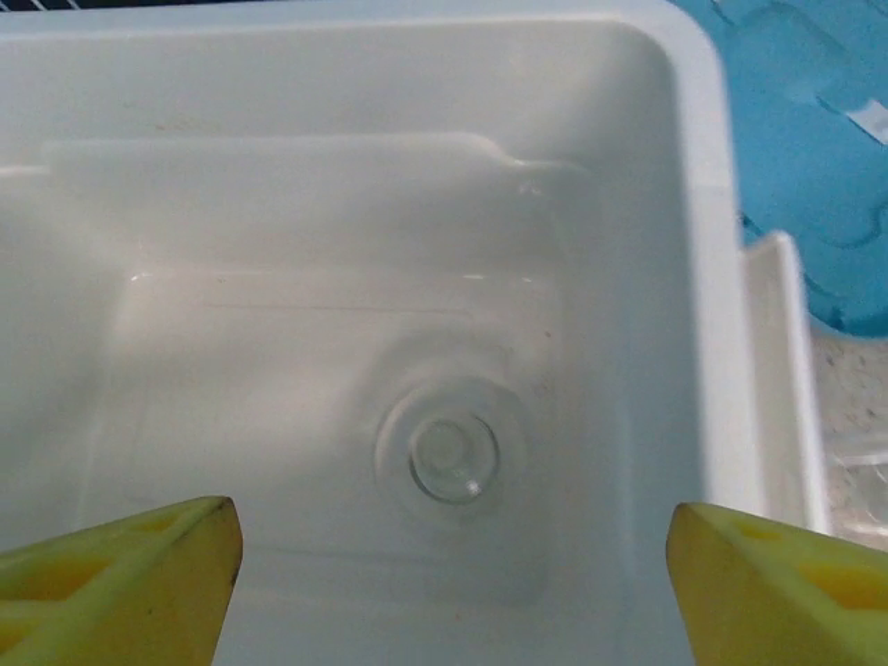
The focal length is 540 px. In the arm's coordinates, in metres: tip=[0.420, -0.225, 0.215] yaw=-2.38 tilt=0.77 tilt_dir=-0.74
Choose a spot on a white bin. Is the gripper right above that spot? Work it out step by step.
White bin: pixel (694, 208)
Spot straight below the gripper: (478, 509)
Gap right in the image ≈ 0.060 m
Gap up in the image ≈ 0.076 m
Image right, in the arm's axes = (cos(yaw), sin(yaw)) = (cos(-2.38), sin(-2.38)) = (-0.724, -0.690)
Image up, in the arm's axes = (-sin(yaw), cos(yaw)) = (0.690, -0.724)
Move = gap right · image right + gap up · image up = 0.060 · (-0.724, -0.690) + 0.076 · (0.690, -0.724) = (0.009, -0.096) m
Target = tip + move = (0.420, -0.225) + (0.009, -0.096) = (0.429, -0.321) m
Distance to move = √(0.009² + (-0.096)²) = 0.096 m
Lined up (within 0.02 m)? 0.096 ≥ 0.02, so no
